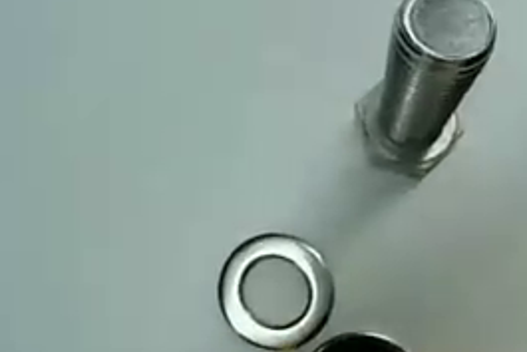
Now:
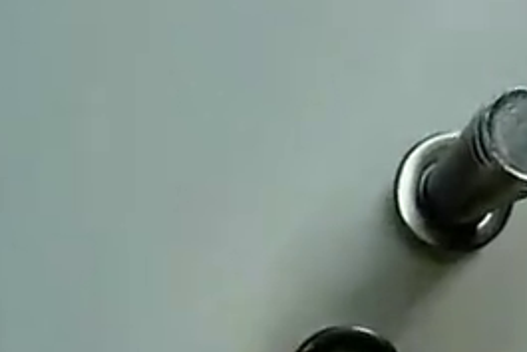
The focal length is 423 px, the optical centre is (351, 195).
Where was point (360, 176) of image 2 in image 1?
[331, 98]
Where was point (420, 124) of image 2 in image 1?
hidden
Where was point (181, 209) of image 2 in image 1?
[164, 111]
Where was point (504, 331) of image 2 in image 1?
[451, 273]
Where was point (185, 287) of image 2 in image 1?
[153, 181]
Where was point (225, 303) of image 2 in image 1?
[185, 199]
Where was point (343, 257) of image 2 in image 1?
[300, 170]
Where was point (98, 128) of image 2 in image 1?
[107, 36]
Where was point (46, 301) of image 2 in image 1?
[30, 185]
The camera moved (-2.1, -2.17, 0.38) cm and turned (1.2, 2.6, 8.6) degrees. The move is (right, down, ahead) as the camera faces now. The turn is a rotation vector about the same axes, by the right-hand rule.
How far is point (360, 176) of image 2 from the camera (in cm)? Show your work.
Match in image 1: (331, 98)
Lens distortion: small
Corrected for the turn = (331, 98) rotated by (-1.2, -2.6, -8.6) degrees = (298, 112)
Parallax in y = 112 - 176 = -64 px
Pixels from centre = 112 - 195 = -83 px
Depth = (focal length · move down - pixels from centre · move ahead) / parallax = (423 · (-2.17) - (-83) · 0.38) / (-64) = (-917.91 - (-31.54)) / (-64) = -886.37 / (-64) = 13.8 cm
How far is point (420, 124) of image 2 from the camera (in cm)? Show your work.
Match in image 1: hidden, so can't triangulate
Estimated depth ≈ 14.1 cm
